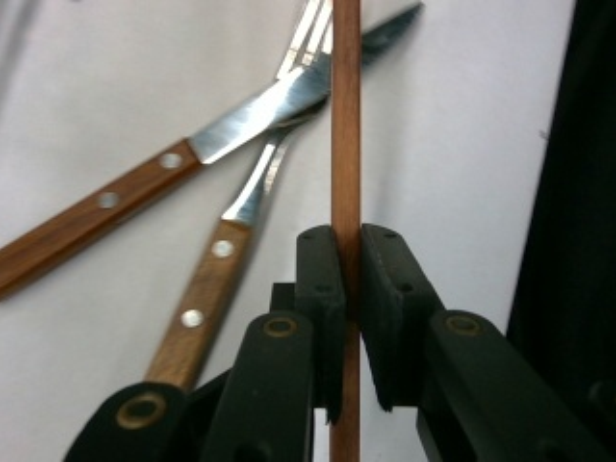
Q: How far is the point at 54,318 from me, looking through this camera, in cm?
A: That's 16.0 centimeters.
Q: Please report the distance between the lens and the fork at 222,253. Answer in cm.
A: Roughly 15.0 centimeters from the viewpoint.
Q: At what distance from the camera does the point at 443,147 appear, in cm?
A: 16.7 centimeters or so.
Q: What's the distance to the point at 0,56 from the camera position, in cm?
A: I'd say 17.2 centimeters.
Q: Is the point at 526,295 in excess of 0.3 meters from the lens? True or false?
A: false
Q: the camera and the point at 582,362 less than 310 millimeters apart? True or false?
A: true
